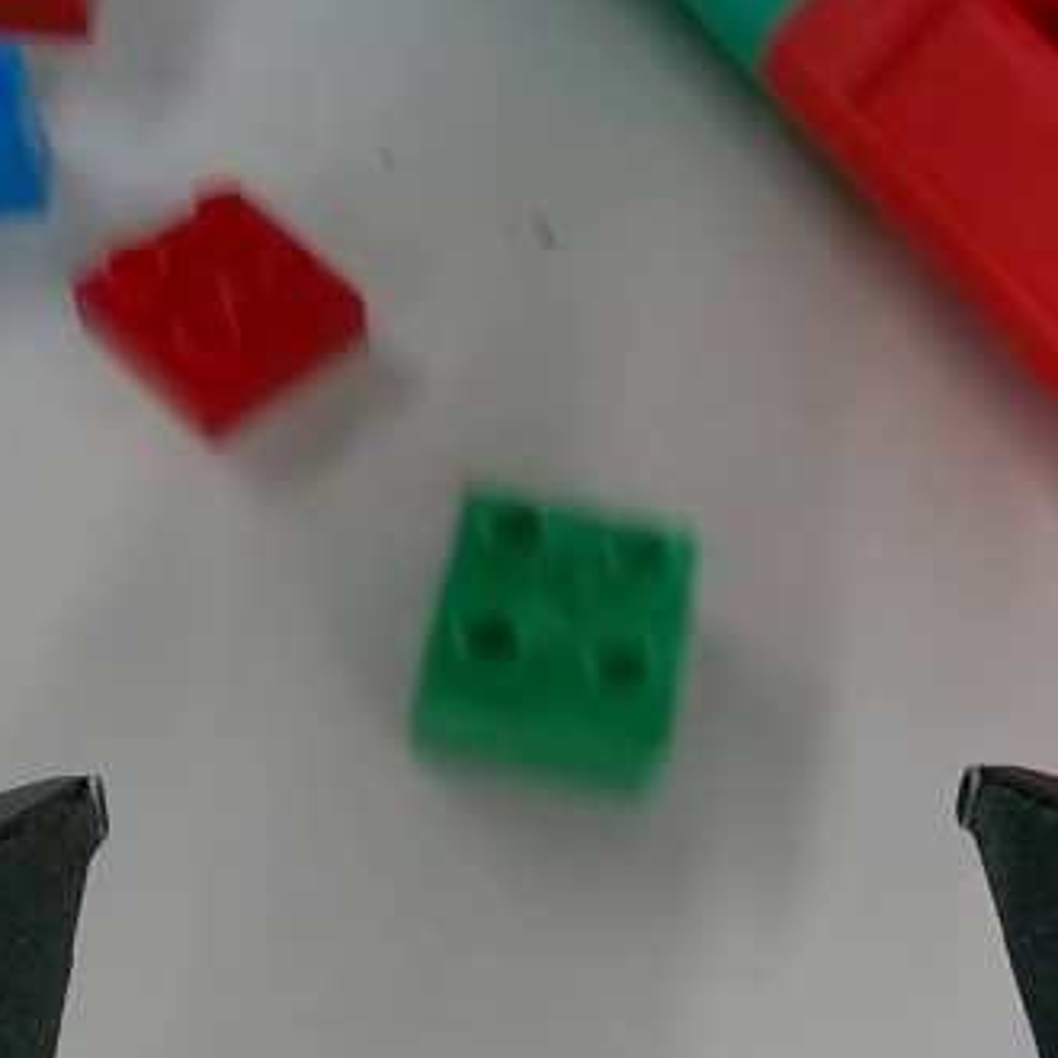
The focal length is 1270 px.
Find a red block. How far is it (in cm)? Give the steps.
Pixel: (222, 309)
Edge pixels: (145, 238), (299, 379)
Size in the image = sqrt((299 - 145)^2 + (379 - 238)^2) = 209 px
Actual size ≈ 3.1 cm
Distance from the camera = focal length * actual size / size in the image = 1270 * 3.1 / 209 = 18.8 cm
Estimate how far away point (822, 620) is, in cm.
18.9
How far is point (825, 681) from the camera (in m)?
0.185
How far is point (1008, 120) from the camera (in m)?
0.174
